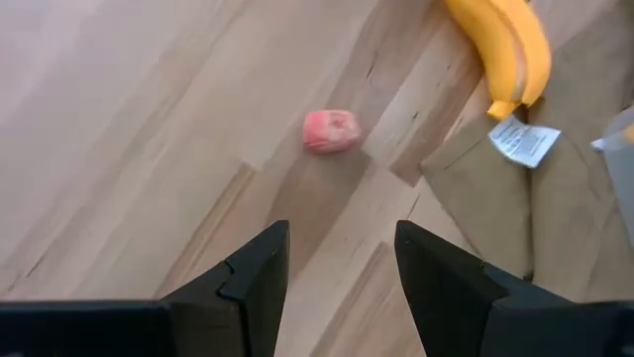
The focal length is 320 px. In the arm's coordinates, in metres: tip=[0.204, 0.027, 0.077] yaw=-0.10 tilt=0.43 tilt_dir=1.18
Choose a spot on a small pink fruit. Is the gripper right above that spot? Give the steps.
Small pink fruit: pixel (331, 125)
Where the gripper would land: (316, 221)
Offset right in the picture ≈ 0.006 m
Offset up in the picture ≈ 0.055 m
Picture right, in the arm's axes = (cos(yaw), sin(yaw)) = (cos(-0.10), sin(-0.10)) = (0.995, -0.100)
Picture up, in the arm's axes = (-sin(yaw), cos(yaw)) = (0.100, 0.995)
Move = offset right × picture right + offset up × picture up = 0.006 × (0.995, -0.100) + 0.055 × (0.100, 0.995) = (0.011, 0.054) m
Goal = tip + move = (0.204, 0.027) + (0.011, 0.054) = (0.215, 0.081) m
Distance to move = √(0.011² + 0.054²) = 0.055 m
Lined up (within 0.02 m)? 0.055 ≥ 0.02, so no
